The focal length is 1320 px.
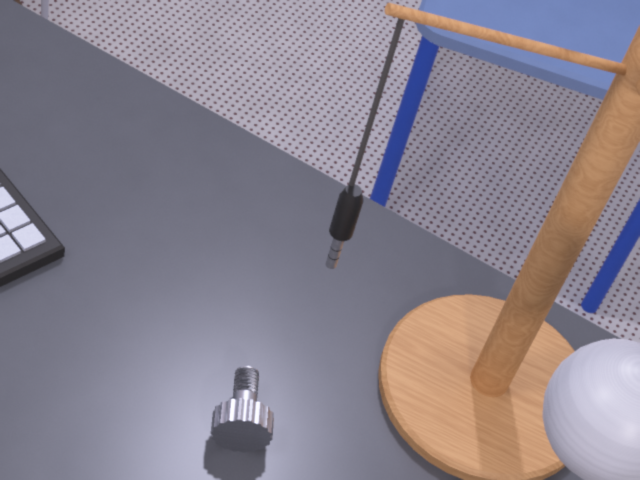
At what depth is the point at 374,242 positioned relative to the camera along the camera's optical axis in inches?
37.83

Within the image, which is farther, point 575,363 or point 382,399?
point 382,399

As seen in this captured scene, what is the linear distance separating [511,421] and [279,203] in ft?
0.78

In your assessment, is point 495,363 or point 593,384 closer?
point 593,384

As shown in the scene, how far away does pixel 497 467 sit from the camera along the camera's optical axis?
0.84m

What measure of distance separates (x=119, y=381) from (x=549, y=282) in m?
0.28

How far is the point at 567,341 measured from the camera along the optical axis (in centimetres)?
92.1

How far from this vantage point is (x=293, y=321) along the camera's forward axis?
903mm

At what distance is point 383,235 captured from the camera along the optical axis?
0.97 metres

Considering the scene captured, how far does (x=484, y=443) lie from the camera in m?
0.85

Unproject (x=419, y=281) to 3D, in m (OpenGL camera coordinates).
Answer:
(0.071, -0.030, -0.945)

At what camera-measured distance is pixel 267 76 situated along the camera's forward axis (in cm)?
235.4

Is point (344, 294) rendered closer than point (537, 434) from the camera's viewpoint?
No

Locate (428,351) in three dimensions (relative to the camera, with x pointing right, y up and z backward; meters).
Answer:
(0.073, -0.075, -0.890)

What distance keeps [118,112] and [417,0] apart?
1.65 metres

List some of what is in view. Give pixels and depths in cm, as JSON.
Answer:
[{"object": "bolt", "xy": [243, 416], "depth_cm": 80.4}]

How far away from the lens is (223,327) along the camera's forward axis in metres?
0.89

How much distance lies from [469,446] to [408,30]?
174.0cm
